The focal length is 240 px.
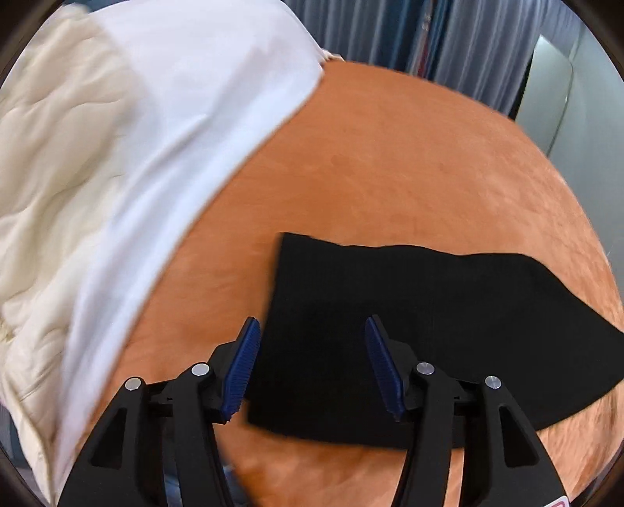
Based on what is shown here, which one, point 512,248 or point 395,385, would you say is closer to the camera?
point 395,385

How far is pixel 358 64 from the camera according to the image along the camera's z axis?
0.95 meters

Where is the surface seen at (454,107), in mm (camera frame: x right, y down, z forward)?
(572, -619, 699)

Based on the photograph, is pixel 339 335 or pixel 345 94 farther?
pixel 345 94

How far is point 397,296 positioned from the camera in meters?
0.22

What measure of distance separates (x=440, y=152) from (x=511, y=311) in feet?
1.17

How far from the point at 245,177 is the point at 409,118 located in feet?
1.54

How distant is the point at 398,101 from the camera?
0.60 metres

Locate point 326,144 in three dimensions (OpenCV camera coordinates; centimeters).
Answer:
(2.5, -20.4, 38.5)

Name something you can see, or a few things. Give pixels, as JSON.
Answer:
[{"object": "black pants", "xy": [410, 339]}]

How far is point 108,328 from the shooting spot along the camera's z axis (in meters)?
0.17

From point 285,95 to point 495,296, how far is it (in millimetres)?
536

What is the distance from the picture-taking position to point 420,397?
6.4cm

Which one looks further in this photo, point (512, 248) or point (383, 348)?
point (512, 248)

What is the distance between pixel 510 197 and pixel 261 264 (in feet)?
1.66

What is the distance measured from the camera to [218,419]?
62 mm

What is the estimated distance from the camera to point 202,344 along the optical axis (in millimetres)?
189

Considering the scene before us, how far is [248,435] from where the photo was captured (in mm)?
150
